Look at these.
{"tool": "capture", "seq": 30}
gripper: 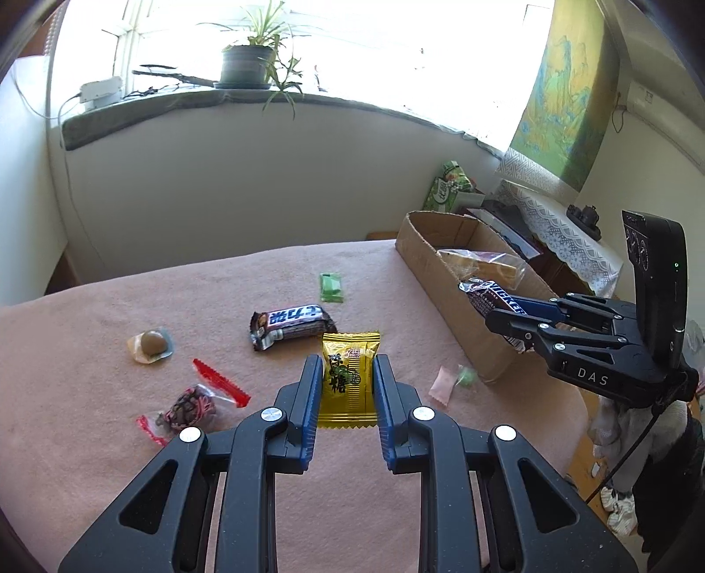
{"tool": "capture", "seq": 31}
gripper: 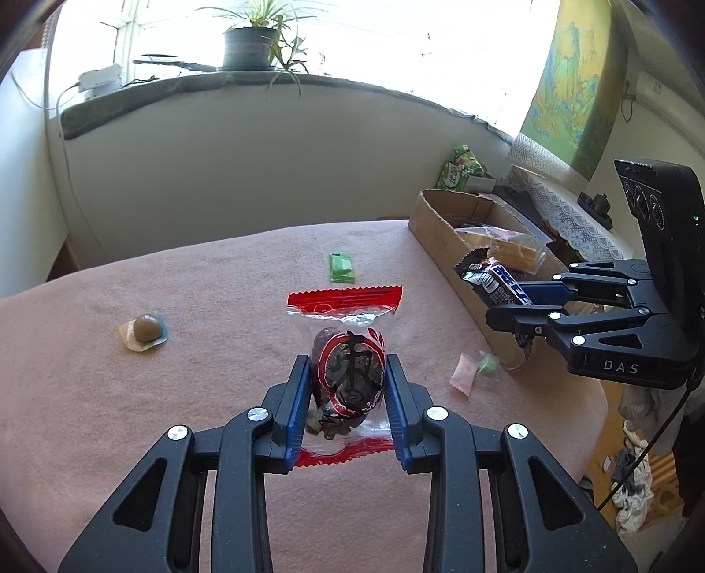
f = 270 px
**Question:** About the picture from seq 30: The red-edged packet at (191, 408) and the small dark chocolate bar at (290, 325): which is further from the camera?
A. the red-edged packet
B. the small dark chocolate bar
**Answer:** B

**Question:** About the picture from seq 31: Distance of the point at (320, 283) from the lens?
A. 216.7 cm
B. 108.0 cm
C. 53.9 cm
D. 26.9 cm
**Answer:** D

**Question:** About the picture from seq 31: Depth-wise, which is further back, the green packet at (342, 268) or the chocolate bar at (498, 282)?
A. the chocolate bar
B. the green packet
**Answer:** B

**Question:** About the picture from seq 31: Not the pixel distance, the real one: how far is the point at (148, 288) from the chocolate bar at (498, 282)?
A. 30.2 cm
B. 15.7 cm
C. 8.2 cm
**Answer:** A

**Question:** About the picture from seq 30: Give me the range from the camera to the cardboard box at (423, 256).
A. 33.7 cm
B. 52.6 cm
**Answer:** A

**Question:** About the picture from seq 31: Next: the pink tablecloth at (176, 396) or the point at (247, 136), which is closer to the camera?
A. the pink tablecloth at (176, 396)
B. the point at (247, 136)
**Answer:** A

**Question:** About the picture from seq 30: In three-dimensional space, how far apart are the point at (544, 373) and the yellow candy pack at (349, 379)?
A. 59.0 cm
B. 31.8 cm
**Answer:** B

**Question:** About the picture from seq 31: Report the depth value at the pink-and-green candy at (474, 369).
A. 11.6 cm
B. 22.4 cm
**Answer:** B

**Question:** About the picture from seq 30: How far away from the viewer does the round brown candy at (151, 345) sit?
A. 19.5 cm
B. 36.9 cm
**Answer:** A

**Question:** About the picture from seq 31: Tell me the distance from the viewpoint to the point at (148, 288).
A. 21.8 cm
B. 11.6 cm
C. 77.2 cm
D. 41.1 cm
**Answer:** A

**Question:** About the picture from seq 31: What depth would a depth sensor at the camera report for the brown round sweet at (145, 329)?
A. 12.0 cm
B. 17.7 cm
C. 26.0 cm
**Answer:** B

